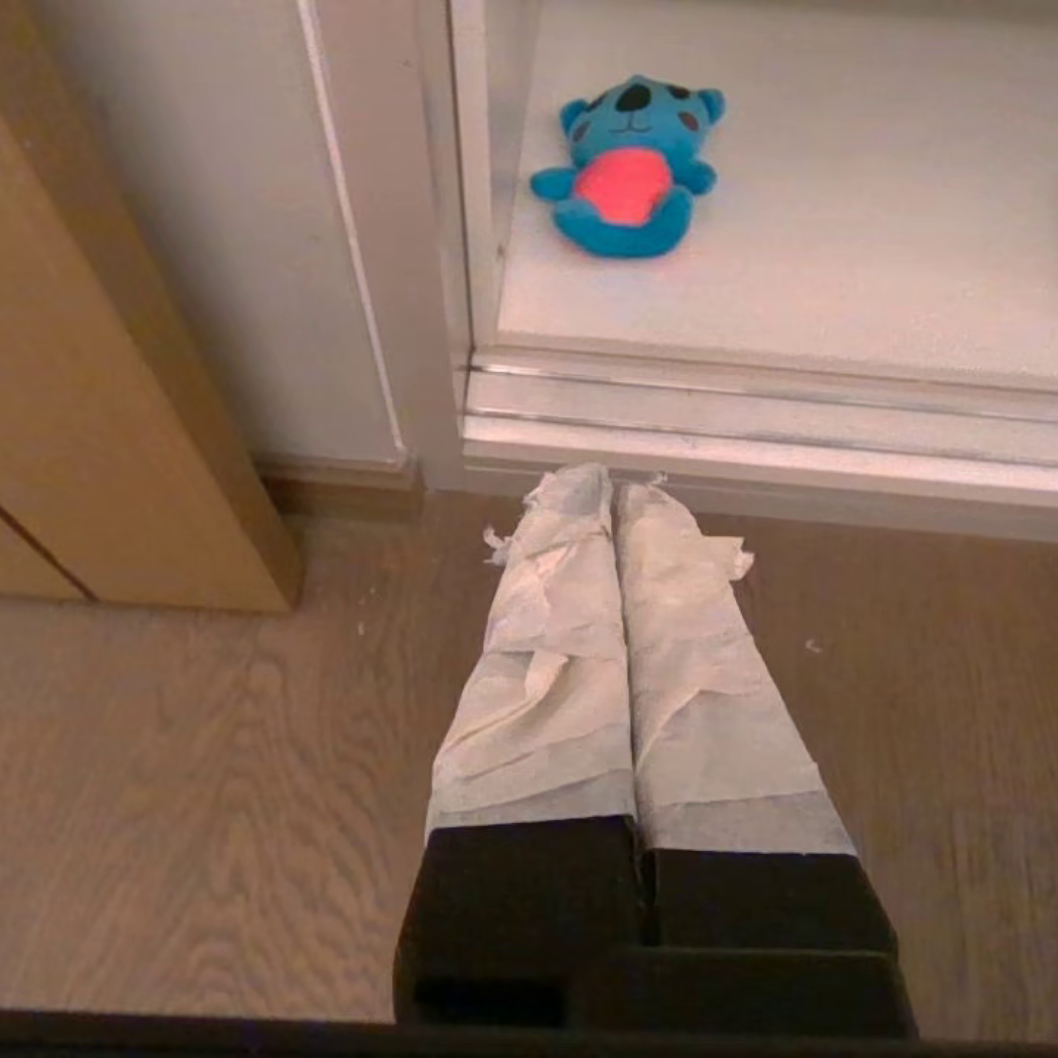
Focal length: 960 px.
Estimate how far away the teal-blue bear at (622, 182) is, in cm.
80.6
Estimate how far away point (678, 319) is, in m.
0.77
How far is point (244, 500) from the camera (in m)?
0.60
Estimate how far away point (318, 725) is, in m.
0.71
